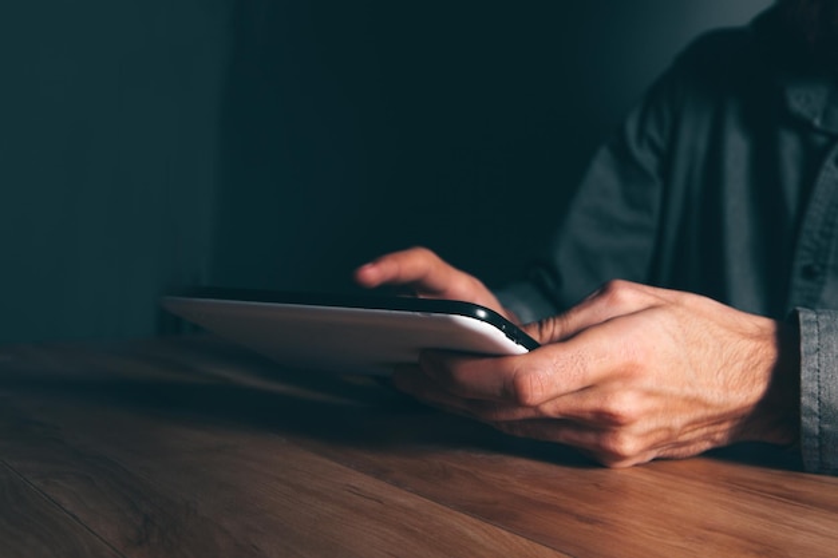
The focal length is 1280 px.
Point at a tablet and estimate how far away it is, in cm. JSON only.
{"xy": [347, 327], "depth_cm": 65.2}
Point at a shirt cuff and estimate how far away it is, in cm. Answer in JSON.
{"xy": [819, 390], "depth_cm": 69.2}
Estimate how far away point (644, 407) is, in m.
0.67
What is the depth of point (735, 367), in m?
0.72
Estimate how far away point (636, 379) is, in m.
0.68
